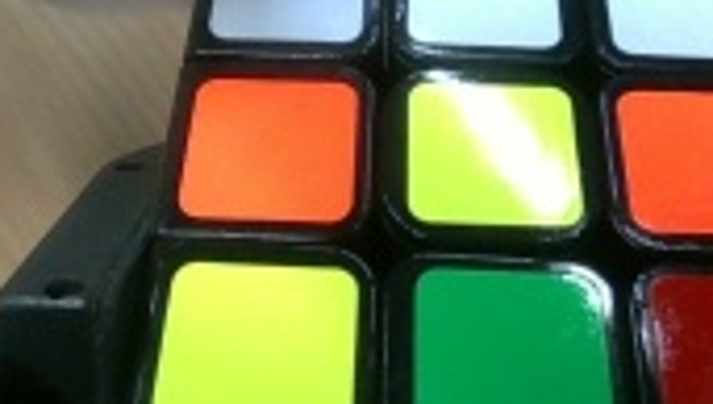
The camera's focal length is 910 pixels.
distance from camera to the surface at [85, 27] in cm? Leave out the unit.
24.9
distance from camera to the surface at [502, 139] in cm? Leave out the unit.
7.1
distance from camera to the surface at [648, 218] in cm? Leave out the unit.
6.7
